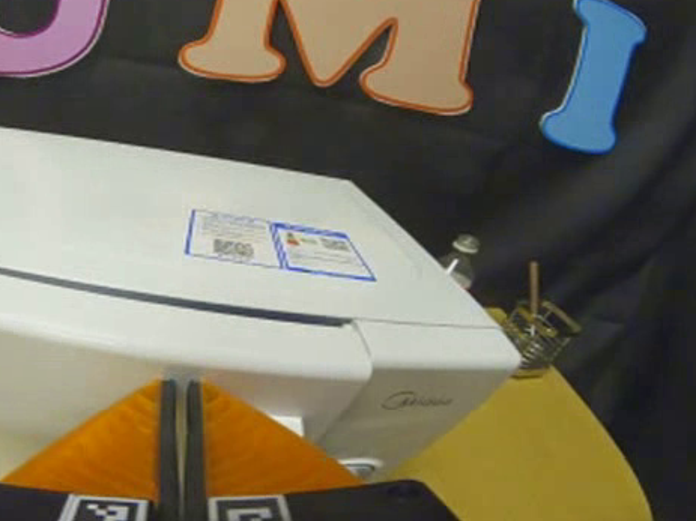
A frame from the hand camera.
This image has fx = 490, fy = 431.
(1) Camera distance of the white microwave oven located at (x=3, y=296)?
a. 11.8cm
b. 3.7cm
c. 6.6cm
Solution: a
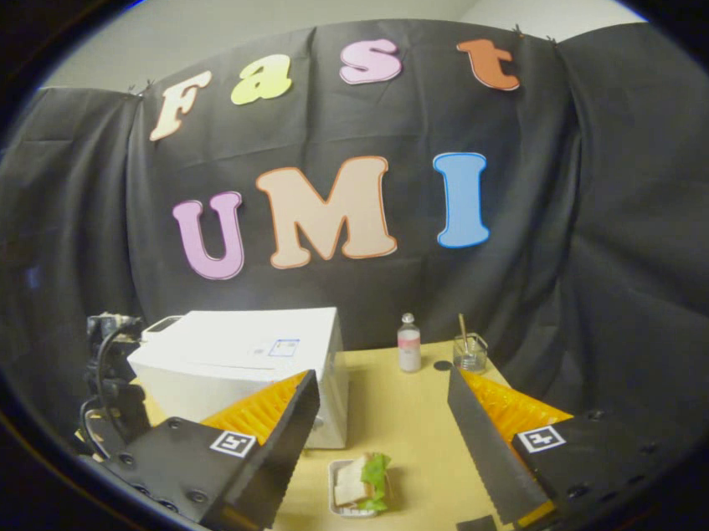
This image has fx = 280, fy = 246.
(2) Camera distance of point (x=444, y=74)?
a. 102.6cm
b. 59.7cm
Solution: b
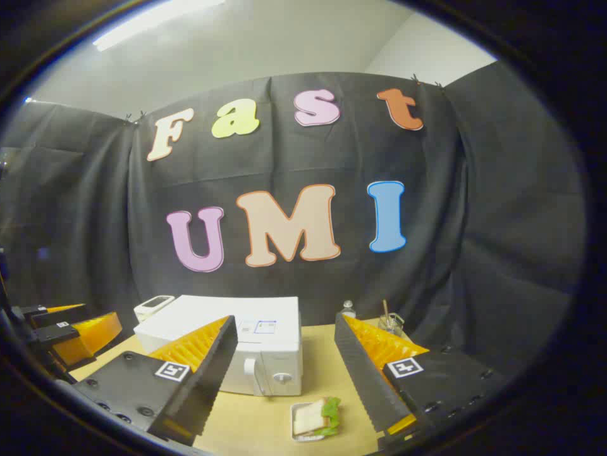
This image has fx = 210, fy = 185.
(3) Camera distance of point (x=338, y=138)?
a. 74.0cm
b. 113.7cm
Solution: a
